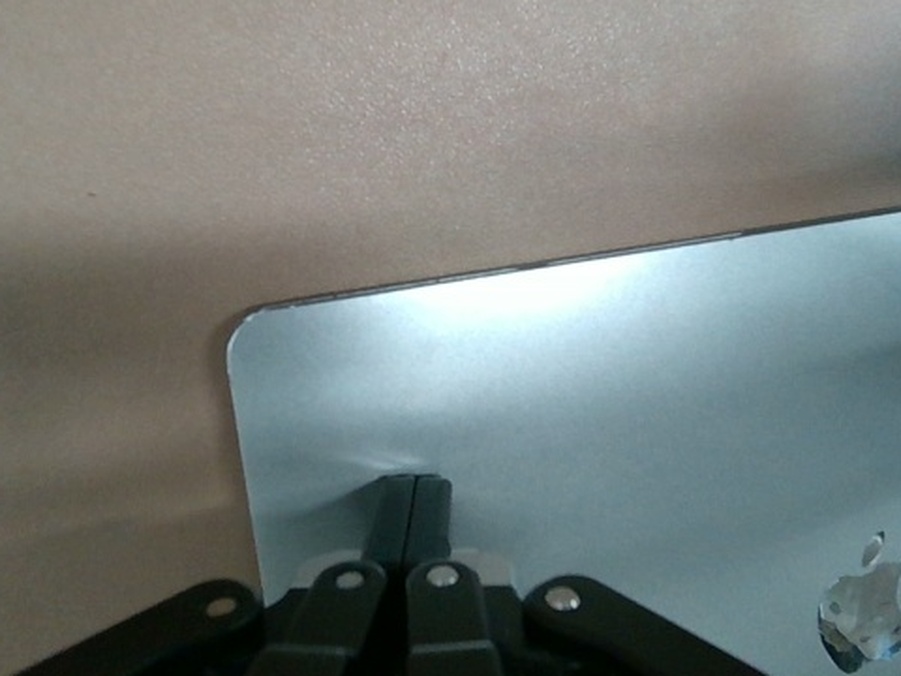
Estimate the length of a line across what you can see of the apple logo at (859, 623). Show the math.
Real size ≈ 3.0 cm
Endpoints: (832, 656), (900, 578)
Size in the image = √((900 − 832)² + (656 − 578)²) = 103 px
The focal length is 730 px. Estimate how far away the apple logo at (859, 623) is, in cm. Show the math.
Depth = focal length × real size ÷ size in the image = 730 × 3.0 ÷ 103 = 21.3 cm
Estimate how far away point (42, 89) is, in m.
0.14
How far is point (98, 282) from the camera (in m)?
0.15
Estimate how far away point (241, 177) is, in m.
0.15
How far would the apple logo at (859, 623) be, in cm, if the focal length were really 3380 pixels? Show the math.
Depth = focal length × real size ÷ size in the image = 3380 × 3.0 ÷ 103 = 98.4 cm
